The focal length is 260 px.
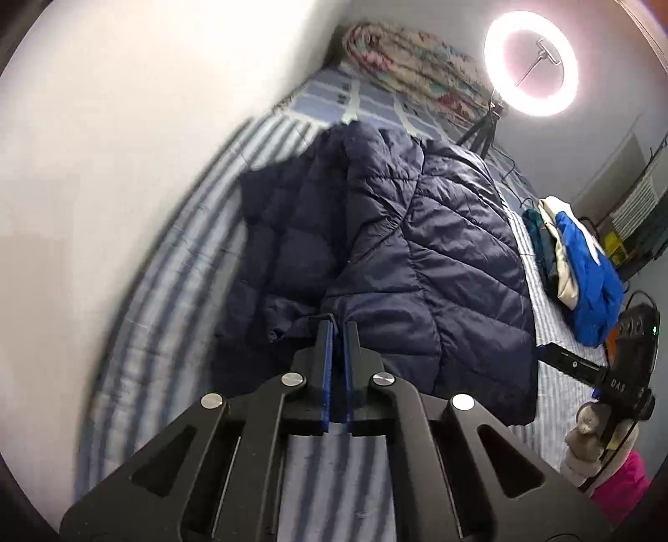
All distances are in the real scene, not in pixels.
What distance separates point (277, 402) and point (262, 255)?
16.1 centimetres

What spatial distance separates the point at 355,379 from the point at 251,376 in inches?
4.31

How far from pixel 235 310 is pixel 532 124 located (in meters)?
1.863

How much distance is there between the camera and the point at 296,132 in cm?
35.3

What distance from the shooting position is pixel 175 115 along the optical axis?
0.173 m

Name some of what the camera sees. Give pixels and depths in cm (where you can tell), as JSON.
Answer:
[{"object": "rolled floral quilt", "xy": [413, 75], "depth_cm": 77.1}, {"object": "white wall", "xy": [105, 146]}, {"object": "lit ring light", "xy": [530, 63]}]

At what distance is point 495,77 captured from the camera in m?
0.368

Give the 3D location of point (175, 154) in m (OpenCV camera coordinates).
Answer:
(-0.153, -0.108, 0.204)

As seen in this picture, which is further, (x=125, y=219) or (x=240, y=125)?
(x=240, y=125)

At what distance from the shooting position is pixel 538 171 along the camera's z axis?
1327 mm

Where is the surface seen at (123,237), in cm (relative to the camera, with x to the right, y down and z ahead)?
(-17.2, -2.3, 16.1)

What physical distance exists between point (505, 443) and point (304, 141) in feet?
1.272

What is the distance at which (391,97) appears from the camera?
780mm

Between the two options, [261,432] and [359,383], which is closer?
[261,432]

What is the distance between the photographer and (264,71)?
1.068ft

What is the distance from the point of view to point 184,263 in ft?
0.618

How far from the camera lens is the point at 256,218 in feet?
0.776

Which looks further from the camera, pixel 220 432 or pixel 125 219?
pixel 125 219
